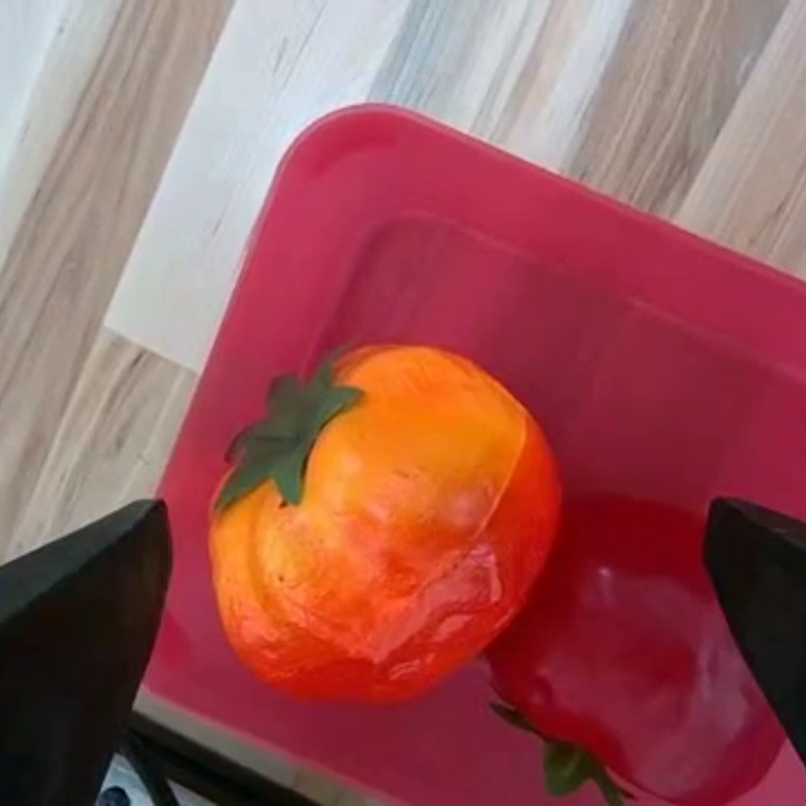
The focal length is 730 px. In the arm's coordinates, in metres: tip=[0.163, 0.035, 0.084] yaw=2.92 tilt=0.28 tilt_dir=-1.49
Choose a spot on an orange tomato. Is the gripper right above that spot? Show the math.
Orange tomato: at (377, 574)
Going straight down, the gripper lands at: (438, 514)
Gap right in the image: about -0.011 m
Gap up in the image: about -0.011 m
Image right, in the arm's axes = (cos(yaw), sin(yaw)) = (cos(2.92), sin(2.92)) = (-0.976, 0.220)
Image up, in the arm's axes = (-sin(yaw), cos(yaw)) = (-0.220, -0.976)
Move = gap right * image right + gap up * image up = -0.011 * (-0.976, 0.220) + (-0.011) * (-0.220, -0.976) = (0.013, 0.008) m
Target = tip + move = (0.163, 0.035) + (0.013, 0.008) = (0.176, 0.043) m
Length of the move = sqrt(0.013^2 + 0.008^2) = 0.015 m
Lined up (within 0.02 m)? 0.015 < 0.02, so yes
